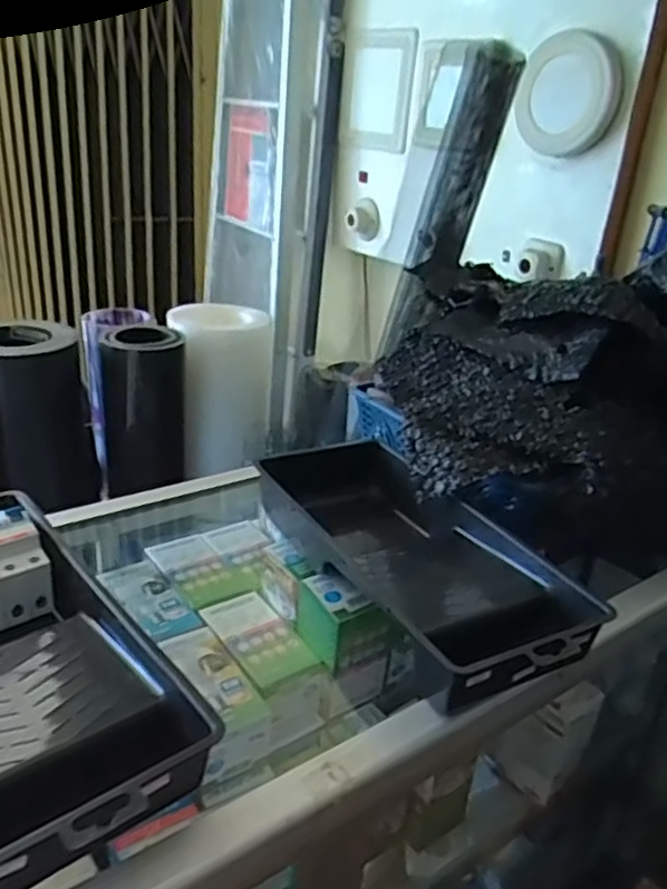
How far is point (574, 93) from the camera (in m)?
1.347
